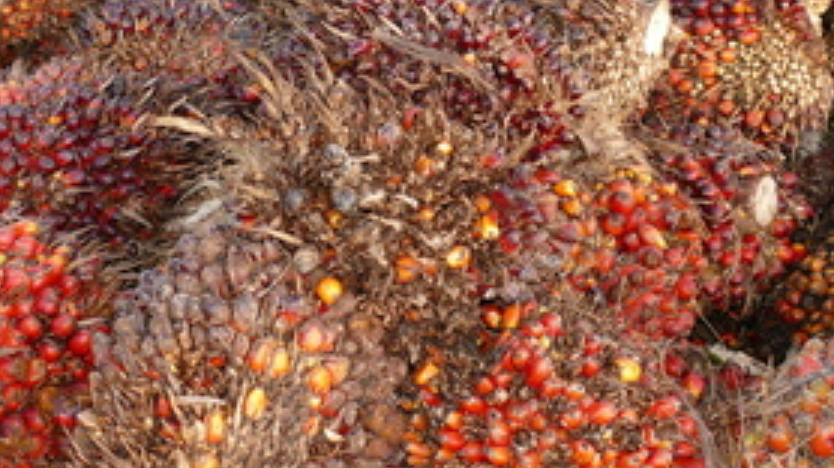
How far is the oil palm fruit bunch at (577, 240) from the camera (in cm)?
158.9
